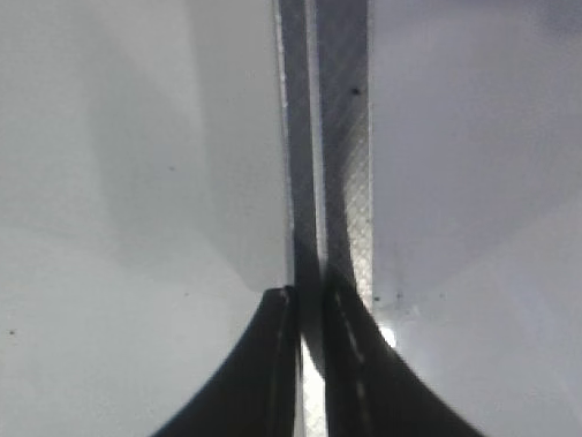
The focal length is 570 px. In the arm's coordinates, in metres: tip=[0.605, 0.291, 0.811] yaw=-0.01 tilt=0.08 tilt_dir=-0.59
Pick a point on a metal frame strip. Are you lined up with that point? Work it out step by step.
Metal frame strip: at (324, 96)
Spot straight below the gripper: (306, 287)
Gap right in the image ≈ 0.004 m
Gap up in the image ≈ 0.047 m
Image right, in the arm's axes = (cos(yaw), sin(yaw)) = (cos(-0.01), sin(-0.01)) = (1.000, -0.010)
Image up, in the arm's axes = (-sin(yaw), cos(yaw)) = (0.010, 1.000)
Move = gap right × image right + gap up × image up = 0.004 × (1.000, -0.010) + 0.047 × (0.010, 1.000) = (0.004, 0.047) m
Goal = tip + move = (0.605, 0.291) + (0.004, 0.047) = (0.609, 0.338) m
Distance to move = √(0.004² + 0.047²) = 0.047 m
Lined up (within 0.02 m)? 0.047 ≥ 0.02, so no
